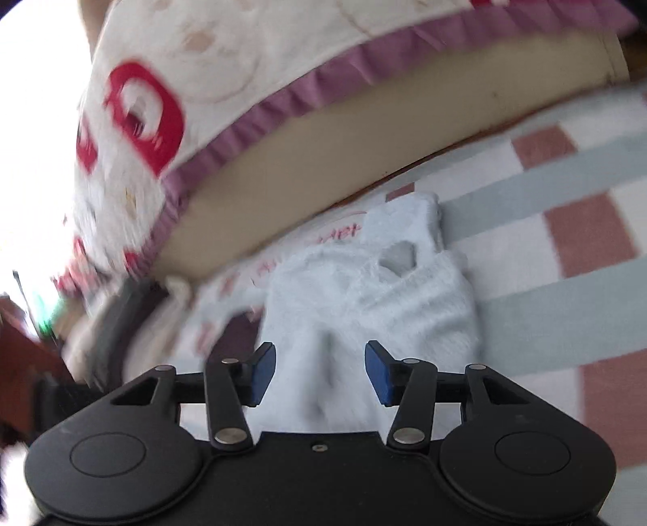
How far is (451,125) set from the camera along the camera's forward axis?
32.3cm

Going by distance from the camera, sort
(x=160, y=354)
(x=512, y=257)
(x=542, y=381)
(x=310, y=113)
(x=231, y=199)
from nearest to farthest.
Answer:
(x=542, y=381) < (x=512, y=257) < (x=310, y=113) < (x=231, y=199) < (x=160, y=354)

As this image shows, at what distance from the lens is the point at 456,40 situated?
0.694 ft

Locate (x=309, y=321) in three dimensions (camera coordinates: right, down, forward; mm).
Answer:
(-10, 42, 330)

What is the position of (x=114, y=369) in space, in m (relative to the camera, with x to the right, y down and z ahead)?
(-0.504, 0.212, 0.606)

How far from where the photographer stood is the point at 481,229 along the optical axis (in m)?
0.253

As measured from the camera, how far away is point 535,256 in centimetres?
19.8

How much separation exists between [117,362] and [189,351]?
0.757 ft

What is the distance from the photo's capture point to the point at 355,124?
14.27 inches

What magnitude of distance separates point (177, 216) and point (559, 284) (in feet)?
2.181

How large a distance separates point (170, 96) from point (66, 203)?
74.5cm

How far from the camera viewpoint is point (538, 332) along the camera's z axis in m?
0.168

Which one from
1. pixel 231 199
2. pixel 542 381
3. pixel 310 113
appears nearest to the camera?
pixel 542 381

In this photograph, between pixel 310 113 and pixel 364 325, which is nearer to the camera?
pixel 364 325

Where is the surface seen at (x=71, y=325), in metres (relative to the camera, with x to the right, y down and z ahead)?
(-1.026, 0.177, 0.946)

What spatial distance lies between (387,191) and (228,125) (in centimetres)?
25.2

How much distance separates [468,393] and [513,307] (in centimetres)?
15.2

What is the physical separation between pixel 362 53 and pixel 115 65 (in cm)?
43.8

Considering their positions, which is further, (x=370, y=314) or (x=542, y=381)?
(x=370, y=314)

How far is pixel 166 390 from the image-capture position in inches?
2.96

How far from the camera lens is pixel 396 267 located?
0.275m

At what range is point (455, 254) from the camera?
23.6 centimetres

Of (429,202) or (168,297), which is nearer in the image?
(429,202)
